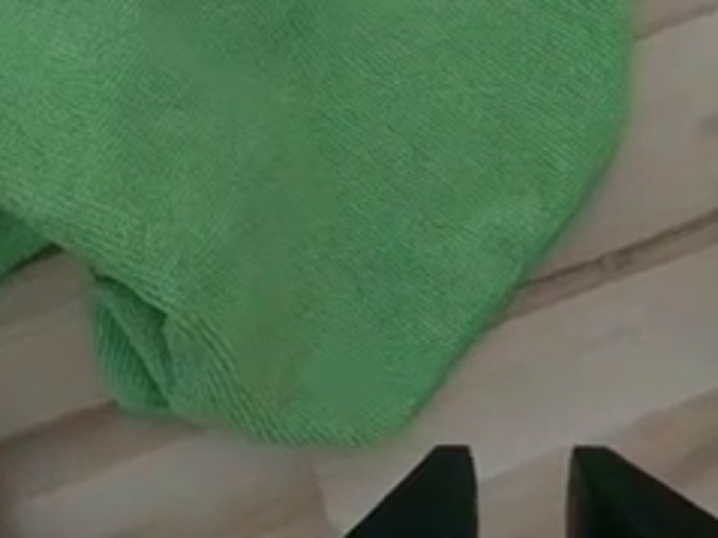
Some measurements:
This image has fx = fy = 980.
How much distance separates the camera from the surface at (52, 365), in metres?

Roughly 0.315 m from the viewpoint.

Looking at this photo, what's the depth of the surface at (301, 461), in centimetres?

Depth: 31.0 cm.

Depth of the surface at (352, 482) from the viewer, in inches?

I'd estimate 12.2 in.

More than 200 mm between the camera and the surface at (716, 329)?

Yes

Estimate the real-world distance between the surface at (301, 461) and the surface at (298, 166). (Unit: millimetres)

Straight line: 93 mm.

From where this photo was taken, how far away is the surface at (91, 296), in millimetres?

Looks like 307 mm.

